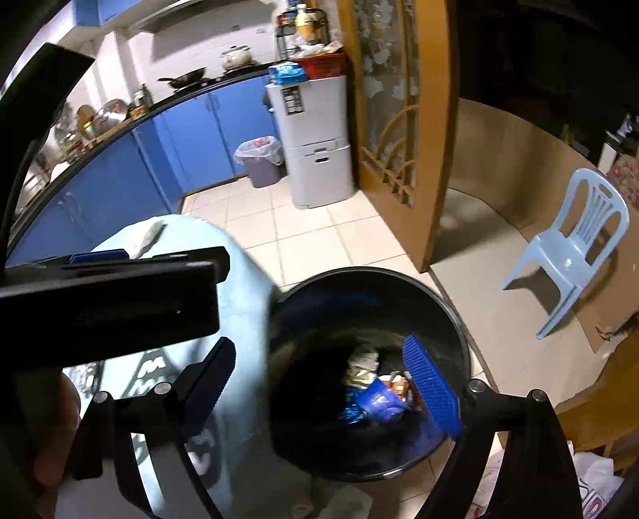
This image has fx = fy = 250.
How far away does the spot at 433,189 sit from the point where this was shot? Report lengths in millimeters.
about 677 millimeters
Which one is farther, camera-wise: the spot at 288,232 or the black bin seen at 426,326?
the spot at 288,232
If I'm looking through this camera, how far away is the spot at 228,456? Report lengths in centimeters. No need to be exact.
about 14 centimeters
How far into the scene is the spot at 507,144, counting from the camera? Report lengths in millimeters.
about 904 millimeters
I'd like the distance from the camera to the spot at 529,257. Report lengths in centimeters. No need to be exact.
about 62 centimeters
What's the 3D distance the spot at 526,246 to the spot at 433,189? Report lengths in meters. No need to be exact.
about 0.76 meters
